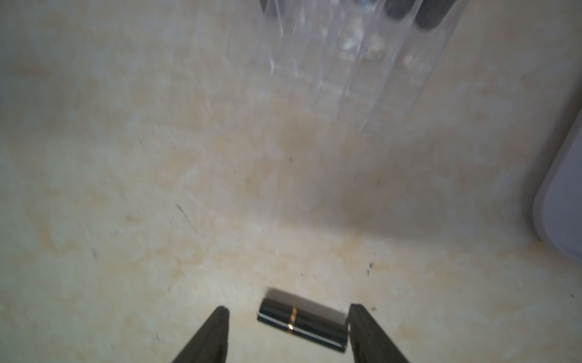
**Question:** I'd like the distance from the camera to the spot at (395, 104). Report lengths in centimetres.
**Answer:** About 18.1 cm.

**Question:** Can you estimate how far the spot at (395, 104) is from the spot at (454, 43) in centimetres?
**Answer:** About 6.7 cm.

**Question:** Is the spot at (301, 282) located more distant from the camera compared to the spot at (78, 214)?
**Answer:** No.

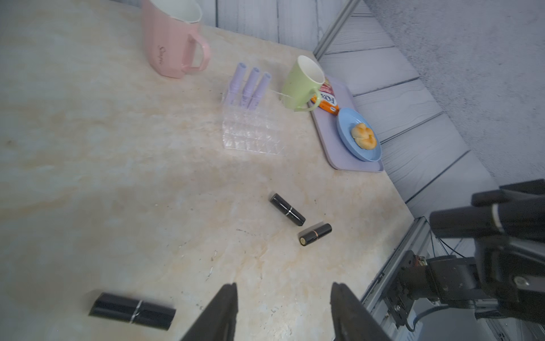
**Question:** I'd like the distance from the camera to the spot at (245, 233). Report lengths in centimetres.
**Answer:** About 31.1 cm.

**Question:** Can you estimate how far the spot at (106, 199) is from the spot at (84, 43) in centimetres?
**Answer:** About 24.9 cm.

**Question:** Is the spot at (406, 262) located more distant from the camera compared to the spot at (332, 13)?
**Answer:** No.

